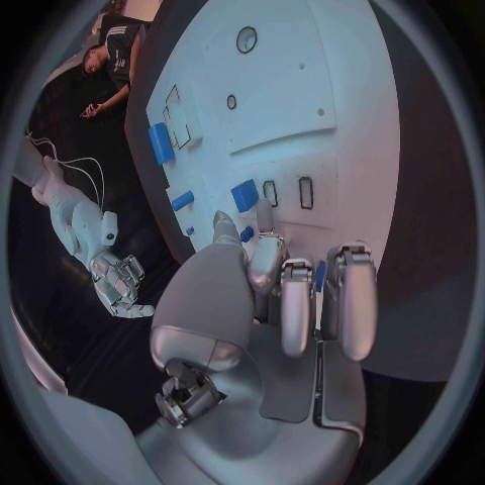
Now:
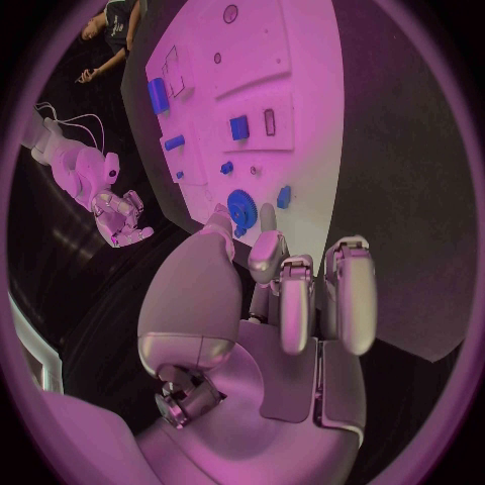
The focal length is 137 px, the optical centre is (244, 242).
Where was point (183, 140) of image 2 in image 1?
[192, 197]
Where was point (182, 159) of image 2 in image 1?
[192, 215]
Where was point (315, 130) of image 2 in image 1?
[362, 205]
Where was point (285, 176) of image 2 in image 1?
[320, 252]
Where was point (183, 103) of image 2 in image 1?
[190, 155]
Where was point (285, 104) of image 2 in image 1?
[328, 172]
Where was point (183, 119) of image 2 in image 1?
[191, 173]
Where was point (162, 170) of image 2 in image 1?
[170, 218]
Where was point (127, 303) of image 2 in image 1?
[137, 345]
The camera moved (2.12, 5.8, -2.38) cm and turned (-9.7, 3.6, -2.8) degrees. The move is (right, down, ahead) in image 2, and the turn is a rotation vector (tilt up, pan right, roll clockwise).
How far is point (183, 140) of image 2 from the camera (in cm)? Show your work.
In image 1: (192, 197)
Lens distortion: too large to triangulate
Estimated depth ≈ 22.0 cm
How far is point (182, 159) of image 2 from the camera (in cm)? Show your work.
In image 1: (192, 215)
Lens distortion: too large to triangulate
Estimated depth ≈ 25.6 cm
